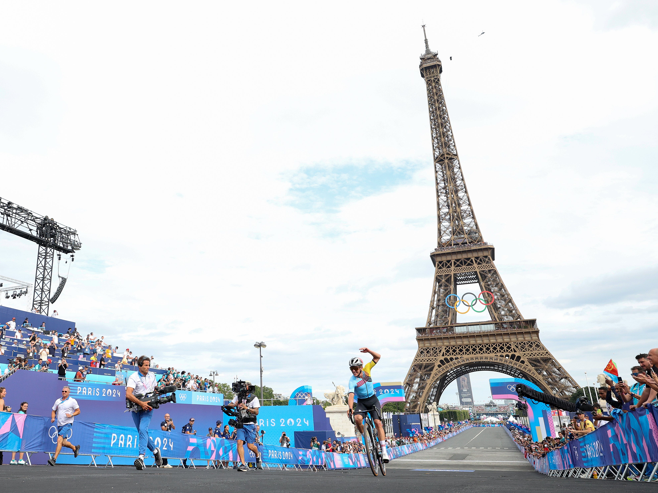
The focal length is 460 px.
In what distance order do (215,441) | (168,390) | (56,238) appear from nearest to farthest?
(168,390) → (215,441) → (56,238)

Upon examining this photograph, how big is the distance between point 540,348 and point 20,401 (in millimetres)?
47472

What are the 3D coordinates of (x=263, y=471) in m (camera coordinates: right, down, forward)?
(-1.52, 5.31, 10.89)

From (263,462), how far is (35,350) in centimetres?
1413

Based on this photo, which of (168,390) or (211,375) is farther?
(211,375)

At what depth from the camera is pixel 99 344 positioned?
100 feet

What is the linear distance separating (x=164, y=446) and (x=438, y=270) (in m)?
46.8

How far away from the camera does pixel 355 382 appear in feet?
28.7

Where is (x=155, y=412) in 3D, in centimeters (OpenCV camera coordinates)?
(-832, 798, 2237)

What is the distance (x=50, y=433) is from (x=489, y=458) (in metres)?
31.9

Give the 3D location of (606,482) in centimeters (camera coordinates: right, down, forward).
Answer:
(471, 400, 765)

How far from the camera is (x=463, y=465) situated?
26.9 metres

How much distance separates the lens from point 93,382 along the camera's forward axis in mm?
21143

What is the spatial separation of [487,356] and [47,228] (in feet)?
152

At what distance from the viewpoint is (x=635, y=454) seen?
306 inches

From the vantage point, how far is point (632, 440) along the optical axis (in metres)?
7.84

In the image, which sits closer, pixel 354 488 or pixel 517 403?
pixel 354 488

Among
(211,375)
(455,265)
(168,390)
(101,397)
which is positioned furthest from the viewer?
(211,375)

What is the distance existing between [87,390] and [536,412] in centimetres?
2695

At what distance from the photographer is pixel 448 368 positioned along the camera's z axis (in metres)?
52.5

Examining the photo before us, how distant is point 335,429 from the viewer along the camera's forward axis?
3753cm

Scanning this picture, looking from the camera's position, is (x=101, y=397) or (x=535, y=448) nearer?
(x=101, y=397)

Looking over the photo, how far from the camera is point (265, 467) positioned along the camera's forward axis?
18919 millimetres
